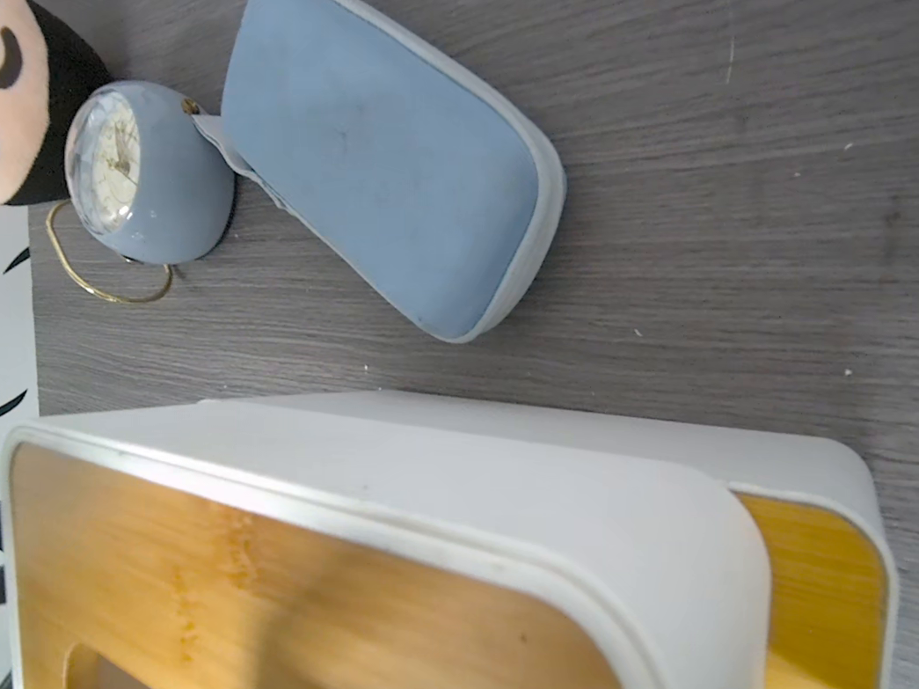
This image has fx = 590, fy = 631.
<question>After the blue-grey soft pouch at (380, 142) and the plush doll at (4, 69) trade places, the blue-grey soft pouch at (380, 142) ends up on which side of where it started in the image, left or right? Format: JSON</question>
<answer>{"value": "left"}</answer>
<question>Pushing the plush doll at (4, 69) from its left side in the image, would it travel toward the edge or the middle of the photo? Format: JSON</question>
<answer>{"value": "the middle"}</answer>
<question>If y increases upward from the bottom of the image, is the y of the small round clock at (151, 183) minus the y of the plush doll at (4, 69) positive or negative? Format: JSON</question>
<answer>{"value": "negative"}</answer>
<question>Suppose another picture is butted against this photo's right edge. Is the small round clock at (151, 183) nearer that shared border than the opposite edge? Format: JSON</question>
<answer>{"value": "no"}</answer>
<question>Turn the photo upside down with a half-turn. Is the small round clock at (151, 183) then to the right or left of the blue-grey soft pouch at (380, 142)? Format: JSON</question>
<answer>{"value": "right"}</answer>
